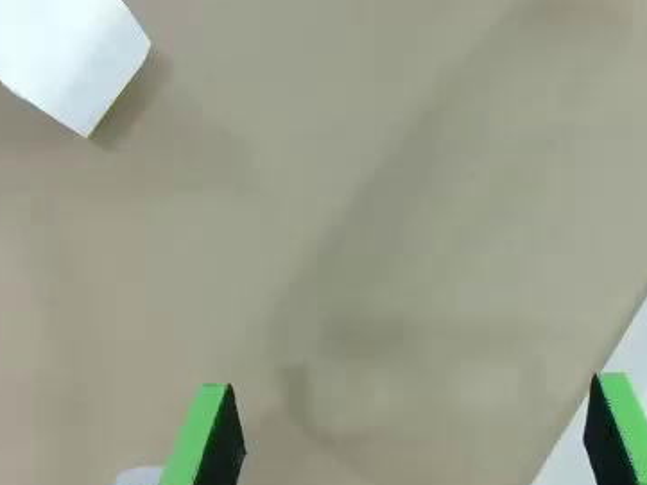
Operator: How far is pixel (631,267) from me, looking through this camera? Tell me briefly.
Robot: 26.8 cm from the camera.
Operator: Let me check the distance from pixel (586,79) to pixel (411,108). Tell me briefly.
Robot: I get 8.5 cm.
Operator: how far is it pixel (631,267) to pixel (414,2)
Tell me briefly.
Robot: About 15.4 cm.
Operator: How far does the camera sit from pixel (411,108)? Tell me briefly.
Robot: About 27.2 cm from the camera.
Operator: What's the range from the camera to pixel (291,399)? Tell me briefly.
Robot: 25.9 cm from the camera.
Operator: Tell me how far into the scene pixel (266,319) sits, measured from the camera. Tell me briefly.
Robot: Around 26.2 cm.
Operator: I need to know if pixel (414,2) is closer than 10 cm to the camera. (Y/N)
Robot: N.
